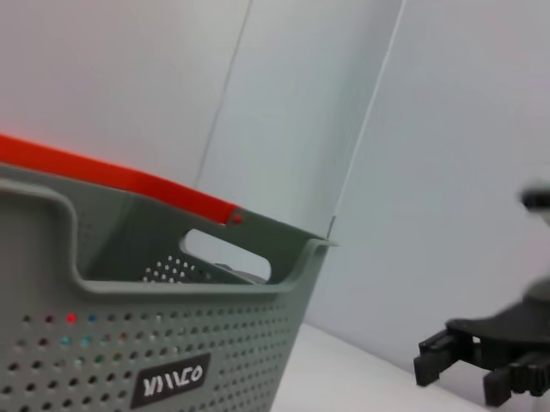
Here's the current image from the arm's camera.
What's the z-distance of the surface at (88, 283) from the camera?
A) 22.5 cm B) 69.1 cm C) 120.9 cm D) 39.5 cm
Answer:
A
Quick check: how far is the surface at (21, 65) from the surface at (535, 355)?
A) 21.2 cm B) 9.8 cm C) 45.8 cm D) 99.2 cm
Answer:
C
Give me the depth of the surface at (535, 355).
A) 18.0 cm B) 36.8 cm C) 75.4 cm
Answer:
B
